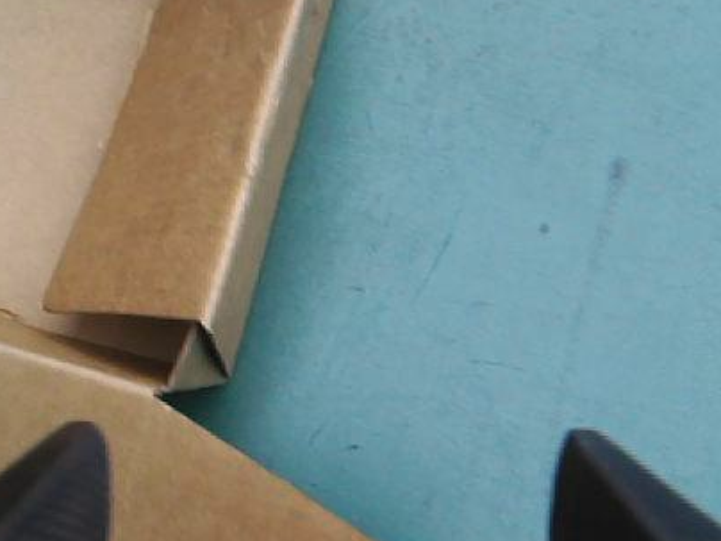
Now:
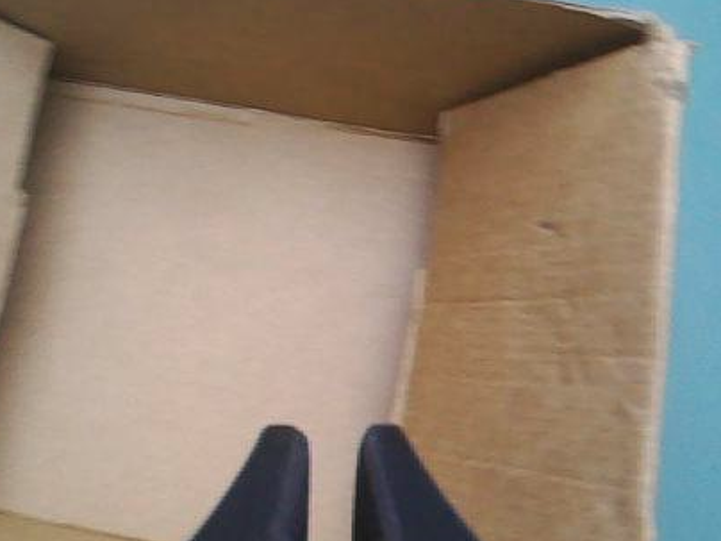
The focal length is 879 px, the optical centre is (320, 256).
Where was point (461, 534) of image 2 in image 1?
on the gripper
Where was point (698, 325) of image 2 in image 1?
out of view
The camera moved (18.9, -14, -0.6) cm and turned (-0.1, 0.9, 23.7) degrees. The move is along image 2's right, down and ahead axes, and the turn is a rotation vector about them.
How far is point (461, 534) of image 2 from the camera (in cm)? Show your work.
In image 1: it moves with the camera, so can't triangulate
Estimated depth ≈ 9.1 cm
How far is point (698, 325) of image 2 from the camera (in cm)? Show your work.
In image 1: out of view, so can't triangulate
Estimated depth ≈ 33.7 cm
